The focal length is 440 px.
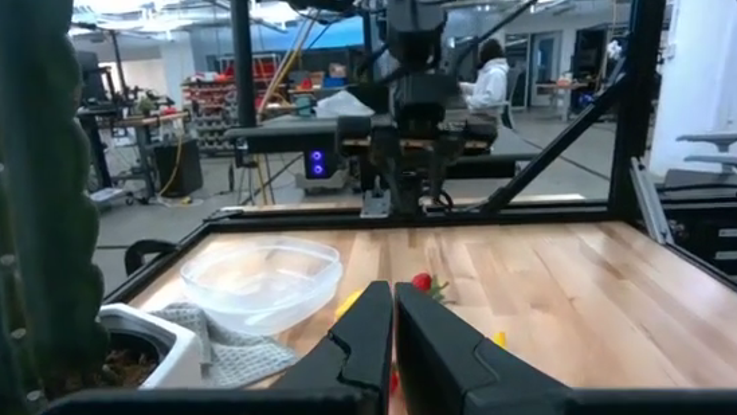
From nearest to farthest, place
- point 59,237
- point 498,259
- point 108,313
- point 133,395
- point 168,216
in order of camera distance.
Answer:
point 133,395 < point 59,237 < point 108,313 < point 498,259 < point 168,216

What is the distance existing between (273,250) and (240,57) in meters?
0.649

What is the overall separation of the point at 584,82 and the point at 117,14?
4.571m

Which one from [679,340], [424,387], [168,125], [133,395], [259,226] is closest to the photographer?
[133,395]

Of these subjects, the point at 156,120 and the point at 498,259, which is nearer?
the point at 498,259

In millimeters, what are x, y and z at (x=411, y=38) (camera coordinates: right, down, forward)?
(43, -173, 453)

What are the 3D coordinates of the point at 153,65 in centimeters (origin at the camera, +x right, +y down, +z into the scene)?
(-226.9, -150.0, 453.7)

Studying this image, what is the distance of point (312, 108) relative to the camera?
1446 mm

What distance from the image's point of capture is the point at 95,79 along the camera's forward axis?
400.5 cm

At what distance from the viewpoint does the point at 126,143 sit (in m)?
4.029

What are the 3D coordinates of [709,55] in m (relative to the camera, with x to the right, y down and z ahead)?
(2.170, -0.965, 2.865)

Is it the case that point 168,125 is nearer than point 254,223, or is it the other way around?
point 254,223

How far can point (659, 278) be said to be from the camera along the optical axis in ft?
1.831

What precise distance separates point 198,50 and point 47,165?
4.988m

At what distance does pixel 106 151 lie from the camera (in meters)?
4.291

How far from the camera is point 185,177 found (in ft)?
13.107

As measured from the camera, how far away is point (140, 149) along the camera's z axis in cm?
388.7

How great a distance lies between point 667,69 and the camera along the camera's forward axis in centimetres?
308.3

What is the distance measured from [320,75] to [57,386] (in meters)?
4.091

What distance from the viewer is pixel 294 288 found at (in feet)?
1.568

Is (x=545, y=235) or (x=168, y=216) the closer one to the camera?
(x=545, y=235)

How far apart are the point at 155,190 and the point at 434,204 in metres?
3.787

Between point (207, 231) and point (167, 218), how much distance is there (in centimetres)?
302.4
